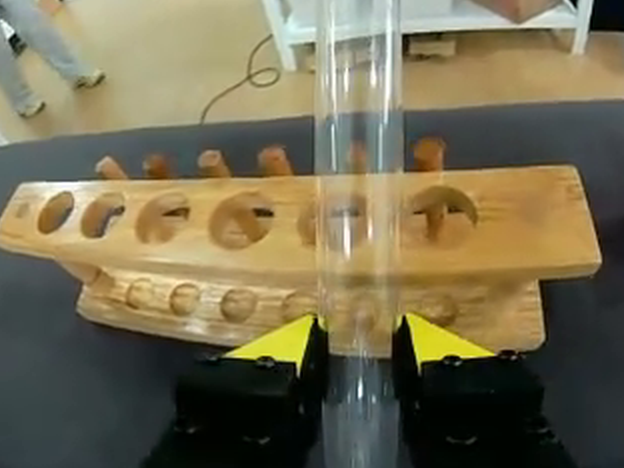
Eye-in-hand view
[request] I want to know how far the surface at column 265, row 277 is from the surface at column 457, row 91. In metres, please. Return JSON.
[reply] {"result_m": 1.353}
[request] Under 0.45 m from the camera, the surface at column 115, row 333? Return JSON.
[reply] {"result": true}
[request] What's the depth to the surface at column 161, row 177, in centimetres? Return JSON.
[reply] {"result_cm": 17.6}
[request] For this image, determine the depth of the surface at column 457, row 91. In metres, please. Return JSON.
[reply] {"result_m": 1.286}
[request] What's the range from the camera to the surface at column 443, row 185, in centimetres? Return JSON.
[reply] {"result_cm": 11.8}
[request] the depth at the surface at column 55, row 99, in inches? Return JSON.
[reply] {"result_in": 81.6}
